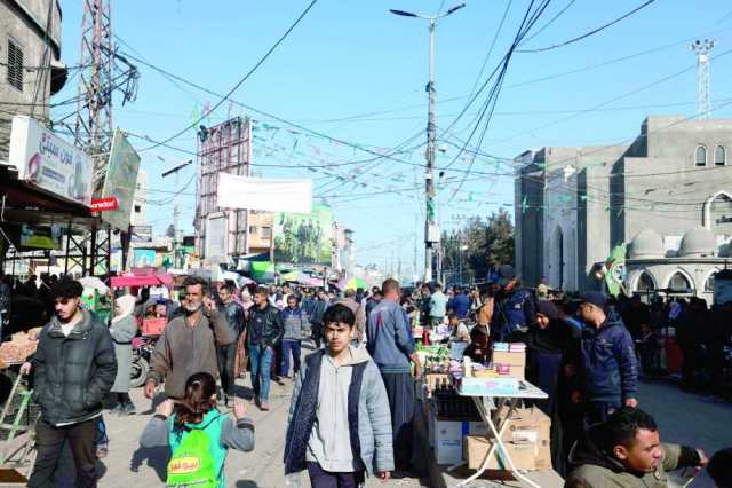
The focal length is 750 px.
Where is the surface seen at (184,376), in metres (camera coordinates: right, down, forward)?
(-1.52, 1.11, 6.27)

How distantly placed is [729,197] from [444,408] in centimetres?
4670

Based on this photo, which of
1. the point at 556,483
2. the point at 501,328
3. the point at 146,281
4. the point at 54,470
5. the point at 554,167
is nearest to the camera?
the point at 54,470

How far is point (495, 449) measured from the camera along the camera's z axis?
6.60m

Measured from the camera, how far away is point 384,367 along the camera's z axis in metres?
7.59

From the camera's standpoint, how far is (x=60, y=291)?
17.7 ft

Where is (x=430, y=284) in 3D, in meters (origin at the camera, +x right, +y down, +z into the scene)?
(1.95, 1.23, 22.56)

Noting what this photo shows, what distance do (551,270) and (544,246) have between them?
2.92 metres

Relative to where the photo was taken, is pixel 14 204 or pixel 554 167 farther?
pixel 554 167

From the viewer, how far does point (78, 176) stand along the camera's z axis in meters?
13.6

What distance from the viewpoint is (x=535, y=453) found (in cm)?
671

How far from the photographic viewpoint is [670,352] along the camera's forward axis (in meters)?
16.6

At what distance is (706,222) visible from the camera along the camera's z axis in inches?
1897

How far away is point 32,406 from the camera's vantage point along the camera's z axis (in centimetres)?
781

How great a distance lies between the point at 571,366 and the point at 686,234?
35.9m

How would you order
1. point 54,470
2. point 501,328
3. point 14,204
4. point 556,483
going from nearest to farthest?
point 54,470 < point 556,483 < point 501,328 < point 14,204

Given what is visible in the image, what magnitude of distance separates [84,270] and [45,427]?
13.9 metres

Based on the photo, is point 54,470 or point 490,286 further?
point 490,286

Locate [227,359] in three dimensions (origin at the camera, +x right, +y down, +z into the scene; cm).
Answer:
(-223, 185, 1202)

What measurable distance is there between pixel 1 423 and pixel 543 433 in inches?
200

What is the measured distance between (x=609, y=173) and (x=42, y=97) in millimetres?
41591

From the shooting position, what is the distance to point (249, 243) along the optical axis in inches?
2872

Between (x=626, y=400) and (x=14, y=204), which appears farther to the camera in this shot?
(x=14, y=204)
